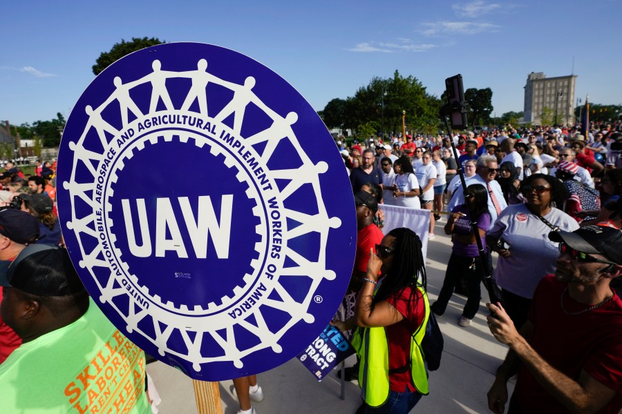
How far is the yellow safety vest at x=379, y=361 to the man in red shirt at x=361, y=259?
84.5 centimeters
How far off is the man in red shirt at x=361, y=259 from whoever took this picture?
271.3 centimeters
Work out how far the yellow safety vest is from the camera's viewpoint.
197.0 centimeters
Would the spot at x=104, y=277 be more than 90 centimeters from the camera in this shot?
Yes
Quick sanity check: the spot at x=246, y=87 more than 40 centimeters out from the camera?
Yes
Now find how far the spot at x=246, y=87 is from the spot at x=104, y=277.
65.4 centimeters
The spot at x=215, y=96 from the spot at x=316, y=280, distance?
48.4 centimeters
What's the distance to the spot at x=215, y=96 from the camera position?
93.2 centimeters
